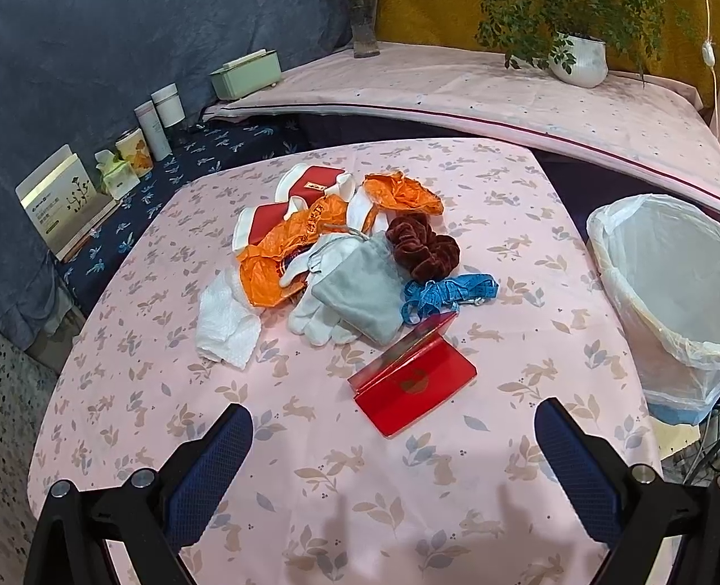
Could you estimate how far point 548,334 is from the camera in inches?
10.33

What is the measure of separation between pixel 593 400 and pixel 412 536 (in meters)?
0.169

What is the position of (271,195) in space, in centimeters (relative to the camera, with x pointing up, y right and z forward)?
(14.5, -13.5, 49.7)

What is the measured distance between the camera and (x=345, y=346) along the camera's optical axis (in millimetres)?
296

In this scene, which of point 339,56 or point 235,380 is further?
point 339,56

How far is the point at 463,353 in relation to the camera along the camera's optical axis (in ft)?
0.885

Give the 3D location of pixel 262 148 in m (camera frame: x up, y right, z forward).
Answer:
(0.368, -0.256, 0.816)

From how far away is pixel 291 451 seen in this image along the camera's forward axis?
0.240 meters

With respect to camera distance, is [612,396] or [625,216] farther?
[625,216]

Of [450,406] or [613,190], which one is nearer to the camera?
[450,406]

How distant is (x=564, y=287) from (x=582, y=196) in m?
0.467

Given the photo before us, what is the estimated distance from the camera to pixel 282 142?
0.859 m

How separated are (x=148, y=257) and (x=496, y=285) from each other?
0.502 metres

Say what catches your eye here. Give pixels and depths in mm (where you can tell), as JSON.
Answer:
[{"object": "blue drape", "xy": [80, 38]}, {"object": "tabletop", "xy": [390, 527], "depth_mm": 190}]

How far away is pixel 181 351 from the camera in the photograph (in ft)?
1.083

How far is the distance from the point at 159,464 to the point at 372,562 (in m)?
0.202

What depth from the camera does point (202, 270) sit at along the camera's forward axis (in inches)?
16.26

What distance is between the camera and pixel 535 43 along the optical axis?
1.967 ft
